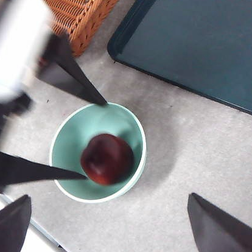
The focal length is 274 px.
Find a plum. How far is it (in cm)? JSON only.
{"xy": [107, 159], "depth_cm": 29.8}
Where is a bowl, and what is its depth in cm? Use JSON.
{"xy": [70, 130], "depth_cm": 35.0}
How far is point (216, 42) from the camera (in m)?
0.361
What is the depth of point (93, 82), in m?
0.418
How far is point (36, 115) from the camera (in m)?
0.438
